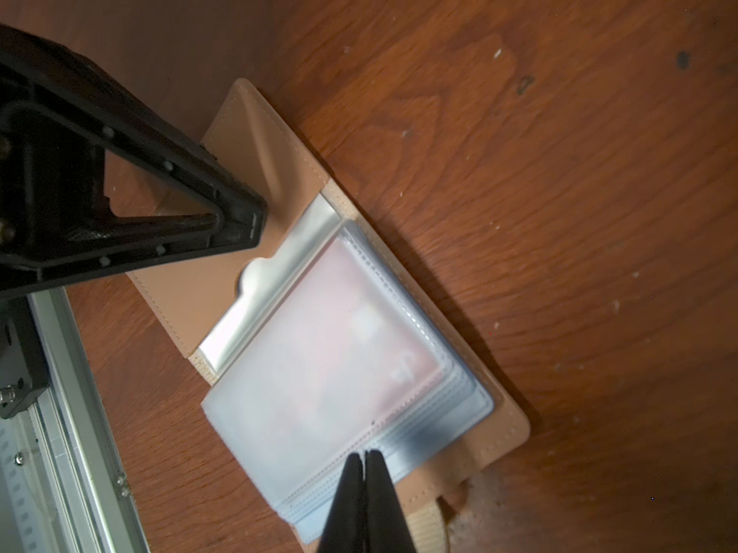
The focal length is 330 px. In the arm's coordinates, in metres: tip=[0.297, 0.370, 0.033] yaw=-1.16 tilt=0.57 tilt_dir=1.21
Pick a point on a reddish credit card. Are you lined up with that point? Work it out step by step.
Reddish credit card: pixel (350, 327)
Where the gripper would land: (391, 448)
Gap right in the picture ≈ -0.015 m
Gap up in the picture ≈ 0.036 m
Picture right, in the arm's axes = (cos(yaw), sin(yaw)) = (cos(-1.16), sin(-1.16)) = (0.399, -0.917)
Picture up, in the arm's axes = (-sin(yaw), cos(yaw)) = (0.917, 0.399)
Move = gap right × picture right + gap up × picture up = -0.015 × (0.399, -0.917) + 0.036 × (0.917, 0.399) = (0.027, 0.028) m
Goal = tip + move = (0.297, 0.370) + (0.027, 0.028) = (0.324, 0.398) m
Length of the move = √(0.027² + 0.028²) = 0.039 m
Lined up (within 0.02 m)? 0.039 ≥ 0.02, so no
